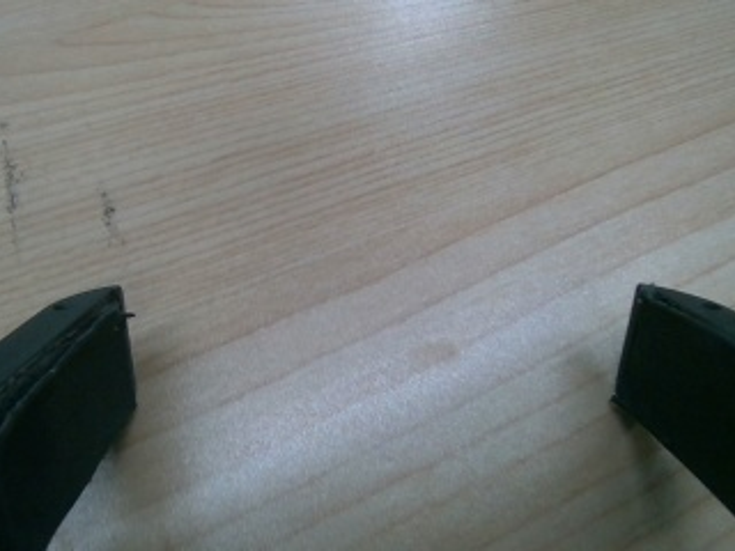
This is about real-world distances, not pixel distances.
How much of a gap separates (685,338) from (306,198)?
76mm

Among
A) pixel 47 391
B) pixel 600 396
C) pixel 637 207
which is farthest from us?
pixel 637 207

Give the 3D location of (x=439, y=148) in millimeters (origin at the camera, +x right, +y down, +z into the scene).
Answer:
(17, -31, 124)

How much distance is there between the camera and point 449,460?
0.301 ft

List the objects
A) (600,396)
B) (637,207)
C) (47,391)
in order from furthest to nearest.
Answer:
(637,207) → (600,396) → (47,391)

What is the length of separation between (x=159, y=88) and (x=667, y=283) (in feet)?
0.43

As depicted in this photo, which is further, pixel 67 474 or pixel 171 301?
pixel 171 301

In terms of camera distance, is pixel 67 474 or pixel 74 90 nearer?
pixel 67 474

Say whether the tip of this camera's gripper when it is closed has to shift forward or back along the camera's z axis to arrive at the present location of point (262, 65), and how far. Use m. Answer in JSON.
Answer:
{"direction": "forward", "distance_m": 0.020}

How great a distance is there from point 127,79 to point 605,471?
5.62 inches

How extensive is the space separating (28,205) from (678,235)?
148 millimetres

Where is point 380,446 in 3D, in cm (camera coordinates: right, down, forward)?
(0.2, 3.1, 9.2)

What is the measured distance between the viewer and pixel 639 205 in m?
0.12

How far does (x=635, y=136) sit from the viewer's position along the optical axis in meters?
0.13

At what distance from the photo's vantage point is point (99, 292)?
0.07 m

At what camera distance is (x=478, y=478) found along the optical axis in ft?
0.30

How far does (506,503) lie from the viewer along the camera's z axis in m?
0.09

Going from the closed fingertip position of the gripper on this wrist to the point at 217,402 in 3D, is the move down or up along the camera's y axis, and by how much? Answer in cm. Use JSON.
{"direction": "down", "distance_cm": 1.8}

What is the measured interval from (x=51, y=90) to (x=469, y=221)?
11.3cm

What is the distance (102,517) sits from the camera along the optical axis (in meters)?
0.08

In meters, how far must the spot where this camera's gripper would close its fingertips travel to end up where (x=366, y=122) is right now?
0.05

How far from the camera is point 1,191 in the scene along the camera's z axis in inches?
4.30

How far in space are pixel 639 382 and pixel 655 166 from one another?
0.213ft

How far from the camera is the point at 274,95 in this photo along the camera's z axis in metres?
0.13

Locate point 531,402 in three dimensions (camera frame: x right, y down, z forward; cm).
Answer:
(3.1, 2.4, 9.8)

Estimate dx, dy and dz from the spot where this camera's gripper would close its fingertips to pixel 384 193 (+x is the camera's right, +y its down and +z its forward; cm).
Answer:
(0.4, -2.5, 0.4)

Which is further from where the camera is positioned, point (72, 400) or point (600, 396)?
point (600, 396)
